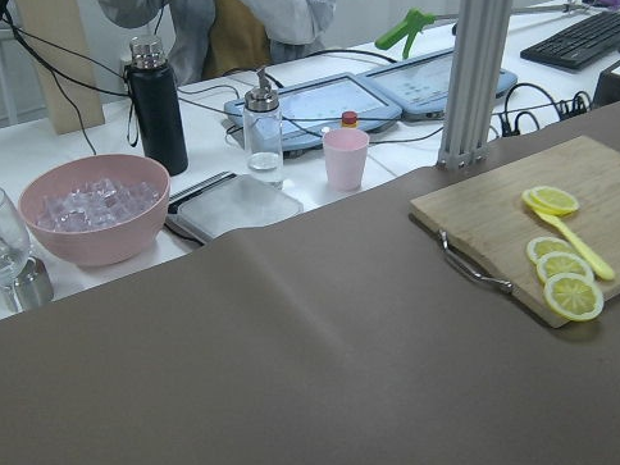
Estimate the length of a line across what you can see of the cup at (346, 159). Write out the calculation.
Actual span ≈ 6.3 cm
Edge pixels: (326, 159), (365, 159)
Span in pixels = 365 - 326 = 39 px
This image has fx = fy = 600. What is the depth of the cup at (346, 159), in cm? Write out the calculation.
Depth = focal length · actual span / span in pixels = 600 · 6.3 / 39 = 96.9 cm
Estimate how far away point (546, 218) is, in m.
0.70
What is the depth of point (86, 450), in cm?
48.5
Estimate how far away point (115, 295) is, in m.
0.63
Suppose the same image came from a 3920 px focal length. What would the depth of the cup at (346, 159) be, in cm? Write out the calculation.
Depth = focal length · actual span / span in pixels = 3920 · 6.3 / 39 = 633.2 cm
